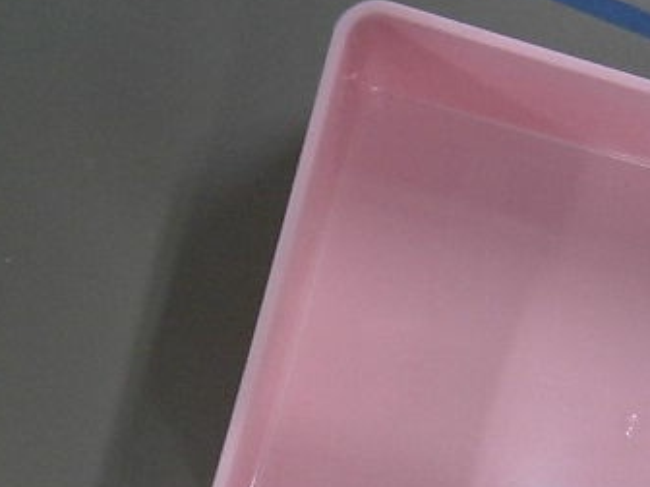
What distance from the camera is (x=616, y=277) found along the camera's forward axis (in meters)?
0.382

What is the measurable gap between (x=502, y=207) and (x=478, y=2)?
87 mm

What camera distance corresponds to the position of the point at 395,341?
1.264ft

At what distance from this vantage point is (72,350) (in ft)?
1.283

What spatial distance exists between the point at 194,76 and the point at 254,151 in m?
0.039

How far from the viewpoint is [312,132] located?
28.6 cm

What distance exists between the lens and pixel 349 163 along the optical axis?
0.383 metres

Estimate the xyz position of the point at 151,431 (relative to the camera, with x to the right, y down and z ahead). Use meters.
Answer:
(-0.074, 0.081, 0.390)

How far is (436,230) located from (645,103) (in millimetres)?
114

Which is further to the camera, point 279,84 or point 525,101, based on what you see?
point 279,84

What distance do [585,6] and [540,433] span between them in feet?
0.608

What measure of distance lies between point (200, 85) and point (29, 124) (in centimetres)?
7.2

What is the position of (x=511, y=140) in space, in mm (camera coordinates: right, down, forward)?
(80, -44, 382)

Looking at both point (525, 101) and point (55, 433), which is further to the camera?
point (55, 433)

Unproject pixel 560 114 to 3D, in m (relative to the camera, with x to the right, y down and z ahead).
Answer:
(0.090, -0.050, 0.344)

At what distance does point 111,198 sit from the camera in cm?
38.9

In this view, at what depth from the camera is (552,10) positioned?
1.259 ft

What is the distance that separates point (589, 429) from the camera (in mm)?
383

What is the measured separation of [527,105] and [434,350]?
11.2cm

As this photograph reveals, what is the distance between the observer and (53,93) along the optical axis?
15.33 inches

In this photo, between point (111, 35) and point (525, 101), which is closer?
point (525, 101)
